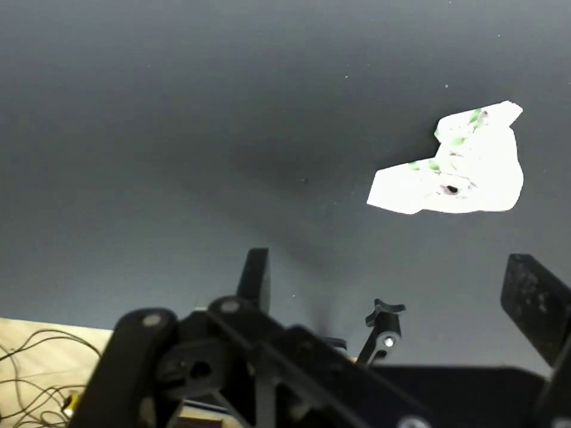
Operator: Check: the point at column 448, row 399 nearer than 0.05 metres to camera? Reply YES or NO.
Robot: NO.
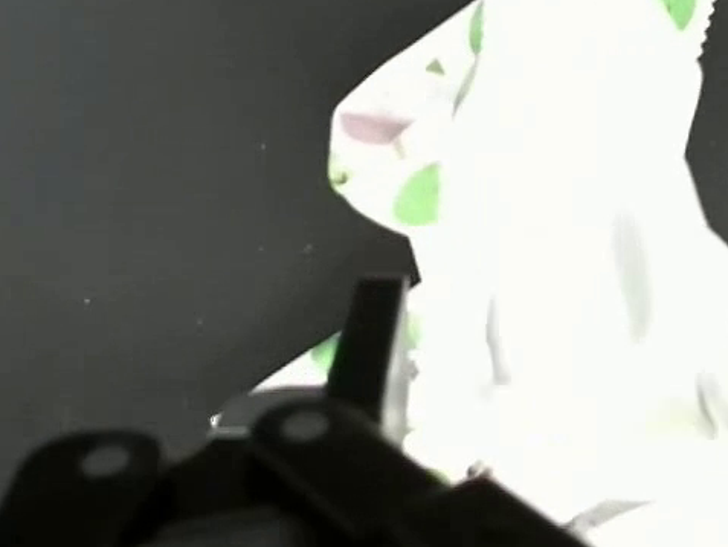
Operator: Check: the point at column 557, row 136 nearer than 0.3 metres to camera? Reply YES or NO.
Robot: YES.
